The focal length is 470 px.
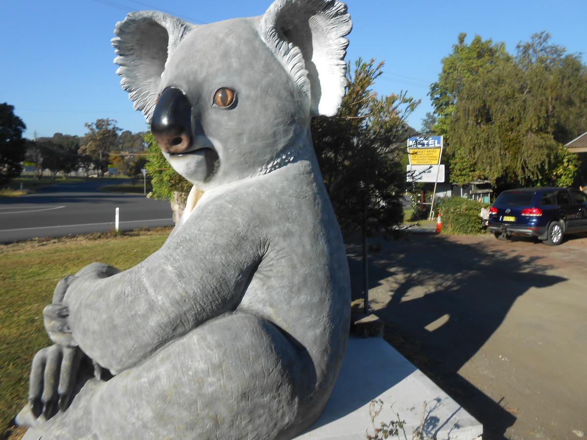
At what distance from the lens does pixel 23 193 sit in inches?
1211

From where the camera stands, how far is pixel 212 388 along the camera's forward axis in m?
1.83

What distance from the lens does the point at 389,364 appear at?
3258 mm

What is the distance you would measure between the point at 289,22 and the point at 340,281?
126 cm

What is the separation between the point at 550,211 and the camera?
12.7 m

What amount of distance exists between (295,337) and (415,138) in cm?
464

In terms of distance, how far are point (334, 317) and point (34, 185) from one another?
44.8m

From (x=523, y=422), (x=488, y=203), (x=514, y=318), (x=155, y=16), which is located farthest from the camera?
(x=488, y=203)

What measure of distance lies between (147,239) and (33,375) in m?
10.0

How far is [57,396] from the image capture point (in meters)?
2.17

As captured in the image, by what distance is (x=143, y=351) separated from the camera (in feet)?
6.17

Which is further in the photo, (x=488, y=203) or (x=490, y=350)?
(x=488, y=203)

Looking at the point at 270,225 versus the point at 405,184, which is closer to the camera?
the point at 270,225

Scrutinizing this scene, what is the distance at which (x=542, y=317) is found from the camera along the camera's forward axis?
6141 mm

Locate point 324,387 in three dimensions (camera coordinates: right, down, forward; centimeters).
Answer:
(14, 79, 219)

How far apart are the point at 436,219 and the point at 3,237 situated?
1396 cm

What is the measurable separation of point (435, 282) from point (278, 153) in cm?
675

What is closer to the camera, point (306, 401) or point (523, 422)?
point (306, 401)

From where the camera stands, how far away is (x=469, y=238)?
13.9 meters

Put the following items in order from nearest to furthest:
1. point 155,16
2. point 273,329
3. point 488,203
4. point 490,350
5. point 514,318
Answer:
point 273,329 < point 155,16 < point 490,350 < point 514,318 < point 488,203

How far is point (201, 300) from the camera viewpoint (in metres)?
1.85

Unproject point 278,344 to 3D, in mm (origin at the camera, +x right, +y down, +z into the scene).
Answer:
(-62, 518, 1938)

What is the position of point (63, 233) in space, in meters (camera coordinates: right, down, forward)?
(-6.38, 0.37, 12.94)
